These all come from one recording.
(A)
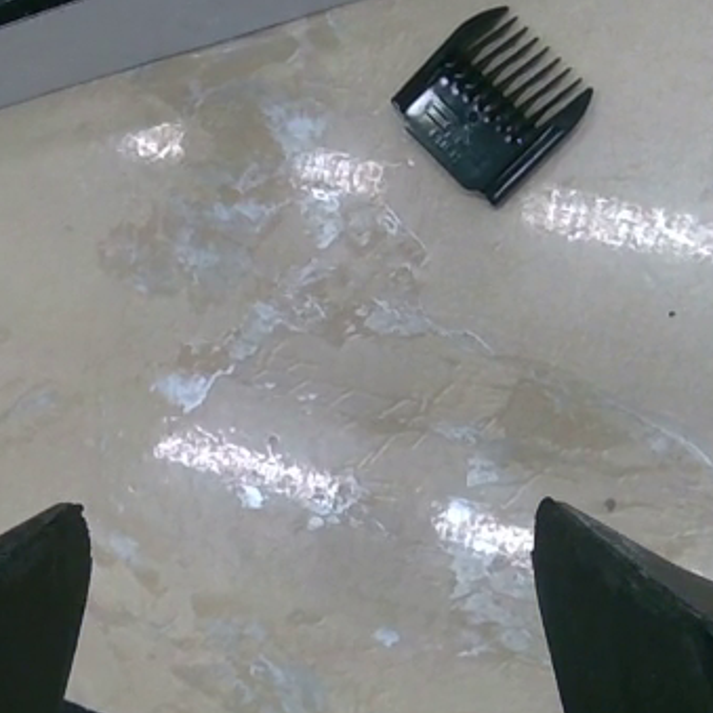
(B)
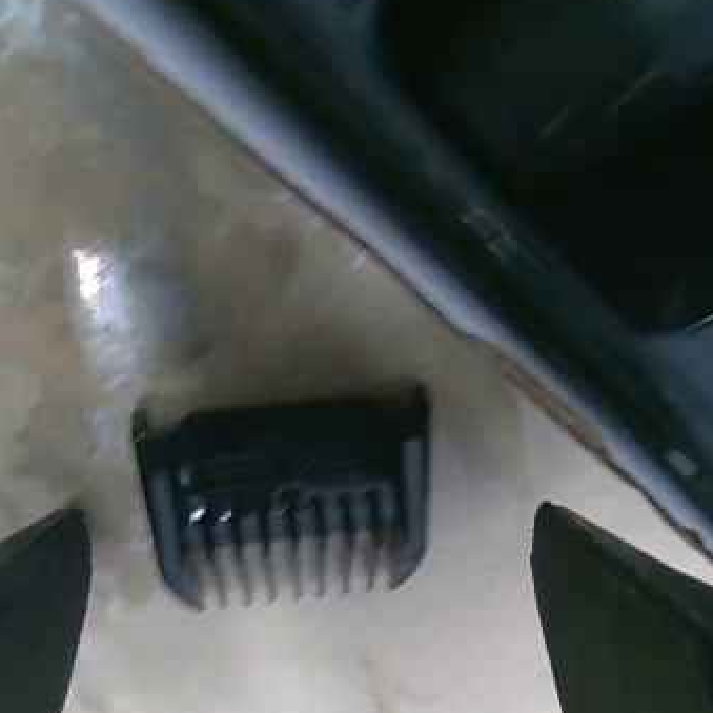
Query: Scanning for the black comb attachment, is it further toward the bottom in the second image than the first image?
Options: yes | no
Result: yes
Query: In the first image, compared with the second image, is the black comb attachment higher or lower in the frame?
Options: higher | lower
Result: higher
